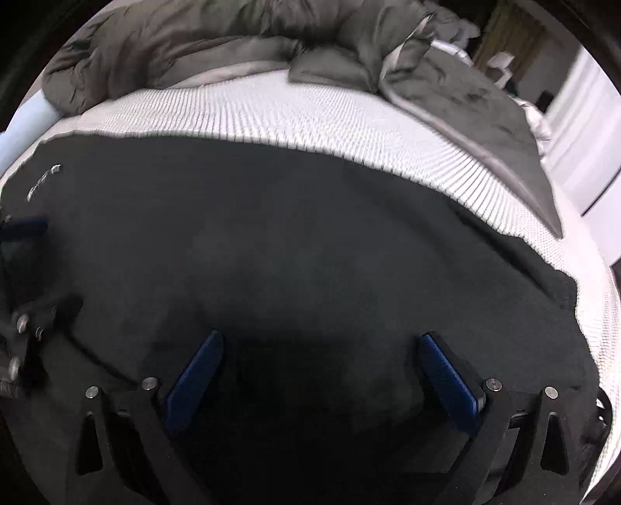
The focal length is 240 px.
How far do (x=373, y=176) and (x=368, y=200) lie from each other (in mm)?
33

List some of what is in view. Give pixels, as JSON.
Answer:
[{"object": "rumpled grey duvet", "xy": [217, 39]}]

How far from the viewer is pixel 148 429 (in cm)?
4.3

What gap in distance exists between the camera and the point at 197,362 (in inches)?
3.20

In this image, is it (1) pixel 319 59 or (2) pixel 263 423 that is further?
(1) pixel 319 59

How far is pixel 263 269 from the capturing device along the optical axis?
5.24 inches

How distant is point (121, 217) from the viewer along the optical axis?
135 millimetres

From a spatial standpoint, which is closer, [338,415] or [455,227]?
[338,415]

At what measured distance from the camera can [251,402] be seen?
0.095 meters

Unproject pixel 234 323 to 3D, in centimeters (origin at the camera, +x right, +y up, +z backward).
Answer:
(-4.3, -3.0, -11.4)

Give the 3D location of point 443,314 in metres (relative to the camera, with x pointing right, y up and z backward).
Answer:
(0.078, -0.031, -0.133)

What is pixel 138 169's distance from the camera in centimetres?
16.4

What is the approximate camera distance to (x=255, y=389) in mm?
99

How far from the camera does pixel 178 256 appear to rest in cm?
12.8

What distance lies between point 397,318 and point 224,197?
0.140 metres

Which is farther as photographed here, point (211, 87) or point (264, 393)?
point (211, 87)

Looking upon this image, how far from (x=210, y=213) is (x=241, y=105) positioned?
9.81 inches

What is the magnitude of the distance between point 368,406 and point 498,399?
0.207 ft
